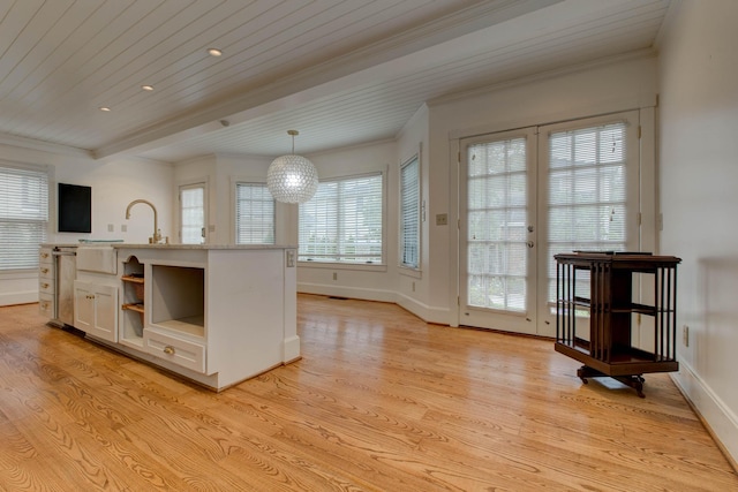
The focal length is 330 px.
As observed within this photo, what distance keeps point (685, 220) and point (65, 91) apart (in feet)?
18.0

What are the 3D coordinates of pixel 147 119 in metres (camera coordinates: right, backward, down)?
(-2.82, -4.15, -1.61)

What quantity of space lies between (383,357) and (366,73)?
233cm

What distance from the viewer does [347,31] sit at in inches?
93.4

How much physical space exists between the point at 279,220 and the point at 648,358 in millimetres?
5397

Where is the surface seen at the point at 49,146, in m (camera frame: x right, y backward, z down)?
(-4.83, -4.93, -1.50)

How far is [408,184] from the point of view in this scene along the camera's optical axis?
455cm

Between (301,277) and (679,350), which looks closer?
(679,350)

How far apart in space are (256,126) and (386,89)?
2014 mm

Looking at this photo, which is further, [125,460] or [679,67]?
[679,67]

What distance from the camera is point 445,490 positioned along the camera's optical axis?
1244 millimetres

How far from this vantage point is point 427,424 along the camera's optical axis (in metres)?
1.68

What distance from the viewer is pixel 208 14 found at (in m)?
2.21

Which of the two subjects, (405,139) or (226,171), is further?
(226,171)

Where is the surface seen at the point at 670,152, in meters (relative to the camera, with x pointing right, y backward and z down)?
(2.21, -2.40, -0.69)

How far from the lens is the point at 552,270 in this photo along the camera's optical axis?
3.11m

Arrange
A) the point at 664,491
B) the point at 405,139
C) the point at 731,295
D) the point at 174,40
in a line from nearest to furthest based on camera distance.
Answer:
the point at 664,491, the point at 731,295, the point at 174,40, the point at 405,139

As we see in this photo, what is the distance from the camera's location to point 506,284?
333 centimetres

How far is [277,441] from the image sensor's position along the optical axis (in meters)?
1.54

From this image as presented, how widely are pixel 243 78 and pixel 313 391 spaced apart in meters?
2.84

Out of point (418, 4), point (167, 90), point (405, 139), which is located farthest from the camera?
point (405, 139)

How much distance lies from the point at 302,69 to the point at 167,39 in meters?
1.03

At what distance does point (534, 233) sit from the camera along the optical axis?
3180mm
